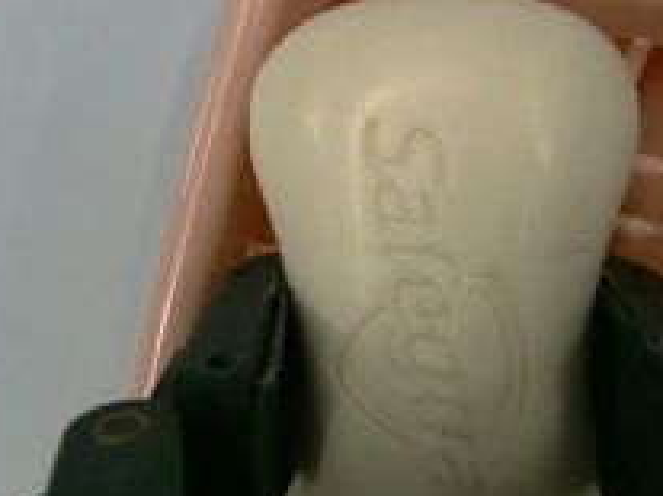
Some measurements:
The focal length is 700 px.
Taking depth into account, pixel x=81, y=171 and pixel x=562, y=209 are 10.3cm apart.
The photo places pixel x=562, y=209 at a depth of 7.3cm.
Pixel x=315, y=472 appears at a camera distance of 8.3cm.
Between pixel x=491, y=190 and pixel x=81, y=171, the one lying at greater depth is pixel x=81, y=171.
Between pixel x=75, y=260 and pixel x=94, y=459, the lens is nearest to pixel x=94, y=459.
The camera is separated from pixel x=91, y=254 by 14.4cm.
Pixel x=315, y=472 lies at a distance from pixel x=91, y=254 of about 8.0cm.
